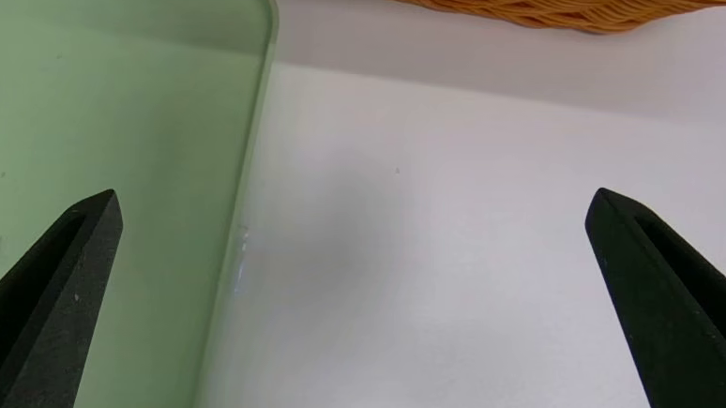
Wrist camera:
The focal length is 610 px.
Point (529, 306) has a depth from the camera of 277 millimeters.
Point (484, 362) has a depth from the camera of 268 millimeters.
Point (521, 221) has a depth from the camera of 288 millimeters.
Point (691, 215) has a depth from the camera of 296 millimeters.
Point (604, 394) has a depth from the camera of 269 millimeters.
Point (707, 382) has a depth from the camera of 84 millimeters.
